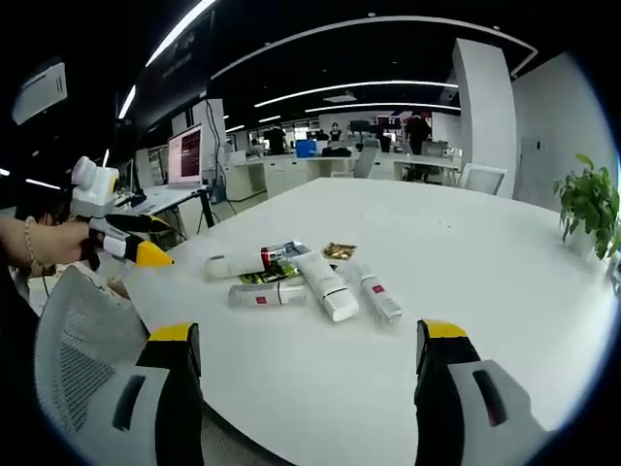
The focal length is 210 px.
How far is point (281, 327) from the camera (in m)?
0.27
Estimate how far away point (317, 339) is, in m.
0.24
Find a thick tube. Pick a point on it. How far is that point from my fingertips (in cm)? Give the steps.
Where the fingertips would meet: pixel (324, 317), depth ≈ 12.8 cm
Thick tube: pixel (324, 284), depth ≈ 30.2 cm
Forward = object depth - fingertip depth = 30.2 - 12.8 = 17.4 cm
Right of the fingertips ≈ 1.5 cm
Down from the fingertips ≈ 2.2 cm
Distance = √(forward² + right² + down²) = √(17.4² + 1.5² + 2.2²) = 17.6 cm
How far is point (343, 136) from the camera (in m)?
5.28
